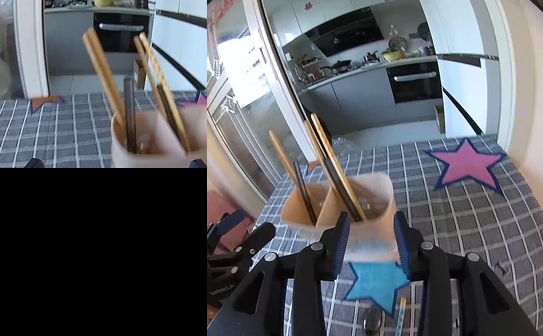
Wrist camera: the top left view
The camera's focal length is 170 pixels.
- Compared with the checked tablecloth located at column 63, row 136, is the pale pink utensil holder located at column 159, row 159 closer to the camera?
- yes
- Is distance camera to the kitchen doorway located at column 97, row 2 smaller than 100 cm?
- no
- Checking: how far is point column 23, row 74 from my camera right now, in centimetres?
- 45.5 cm
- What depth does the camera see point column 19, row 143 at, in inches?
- 12.6 in
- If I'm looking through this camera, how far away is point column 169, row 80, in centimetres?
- 101.7 cm
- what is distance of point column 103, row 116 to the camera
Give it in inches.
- 16.2 in
